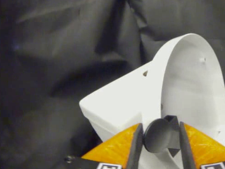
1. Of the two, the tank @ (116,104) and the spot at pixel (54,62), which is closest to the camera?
The tank @ (116,104) is closest.
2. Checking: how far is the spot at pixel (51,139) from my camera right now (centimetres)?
About 32.8 centimetres.
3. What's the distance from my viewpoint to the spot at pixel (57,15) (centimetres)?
Roughly 35.6 centimetres.
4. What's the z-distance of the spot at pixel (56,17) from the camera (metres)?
0.354 metres, roughly.
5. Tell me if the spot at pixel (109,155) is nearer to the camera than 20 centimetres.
Yes
